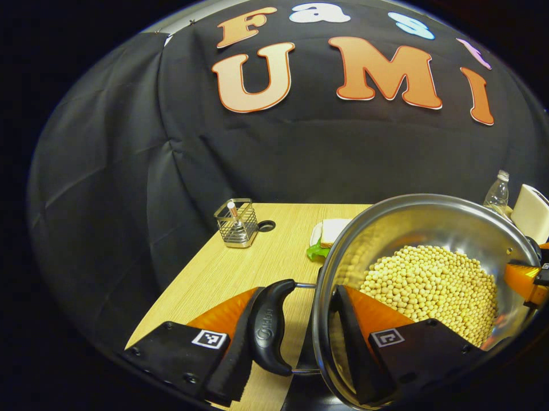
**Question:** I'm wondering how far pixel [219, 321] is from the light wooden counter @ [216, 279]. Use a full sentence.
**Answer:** As the crow flies, the light wooden counter @ [216, 279] to pixel [219, 321] is 31 cm.

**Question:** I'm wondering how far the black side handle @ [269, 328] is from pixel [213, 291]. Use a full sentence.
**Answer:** As the crow flies, pixel [213, 291] to the black side handle @ [269, 328] is 30 cm.

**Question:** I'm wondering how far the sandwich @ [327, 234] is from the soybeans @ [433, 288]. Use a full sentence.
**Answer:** As the crow flies, the soybeans @ [433, 288] to the sandwich @ [327, 234] is 27 cm.

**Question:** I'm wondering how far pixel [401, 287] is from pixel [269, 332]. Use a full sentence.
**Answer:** As the crow flies, pixel [269, 332] to pixel [401, 287] is 15 cm.

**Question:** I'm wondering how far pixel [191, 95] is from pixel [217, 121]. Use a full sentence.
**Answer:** As the crow flies, pixel [217, 121] to pixel [191, 95] is 18 cm.

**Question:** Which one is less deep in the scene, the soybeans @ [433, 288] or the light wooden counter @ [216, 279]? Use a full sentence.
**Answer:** Between the soybeans @ [433, 288] and the light wooden counter @ [216, 279], the one that comes first in depth is the soybeans.

